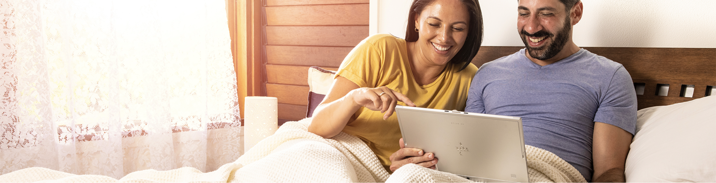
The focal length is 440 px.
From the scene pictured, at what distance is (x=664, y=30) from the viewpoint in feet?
4.52

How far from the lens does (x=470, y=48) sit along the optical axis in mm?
1449

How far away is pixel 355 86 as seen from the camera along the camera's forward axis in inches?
52.4

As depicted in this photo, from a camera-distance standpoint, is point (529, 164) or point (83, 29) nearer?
point (529, 164)

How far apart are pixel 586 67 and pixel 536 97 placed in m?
0.17

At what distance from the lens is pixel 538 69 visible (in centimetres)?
141

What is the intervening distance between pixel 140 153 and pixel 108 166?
6.4 inches

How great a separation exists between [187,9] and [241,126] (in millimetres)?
819

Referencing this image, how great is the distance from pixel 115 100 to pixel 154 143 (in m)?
0.30

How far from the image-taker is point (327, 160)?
100 cm

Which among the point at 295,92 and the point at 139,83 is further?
the point at 295,92

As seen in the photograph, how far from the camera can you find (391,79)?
4.60ft

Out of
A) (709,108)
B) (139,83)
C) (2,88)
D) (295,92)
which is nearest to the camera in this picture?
(709,108)

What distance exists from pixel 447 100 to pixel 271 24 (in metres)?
1.62

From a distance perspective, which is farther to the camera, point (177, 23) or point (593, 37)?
point (177, 23)

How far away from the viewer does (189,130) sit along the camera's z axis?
2422 millimetres

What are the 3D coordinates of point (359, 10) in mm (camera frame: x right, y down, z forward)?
(10, -448, 2408)

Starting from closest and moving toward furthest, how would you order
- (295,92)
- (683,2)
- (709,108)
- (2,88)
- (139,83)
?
(709,108)
(683,2)
(2,88)
(139,83)
(295,92)

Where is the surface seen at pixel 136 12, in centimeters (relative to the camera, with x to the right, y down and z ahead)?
(-109, -39, 215)

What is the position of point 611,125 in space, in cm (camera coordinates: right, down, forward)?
(71, 9, 122)

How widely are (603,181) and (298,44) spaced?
1876 millimetres

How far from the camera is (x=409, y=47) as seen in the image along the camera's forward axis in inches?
59.8

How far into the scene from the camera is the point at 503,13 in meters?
1.71
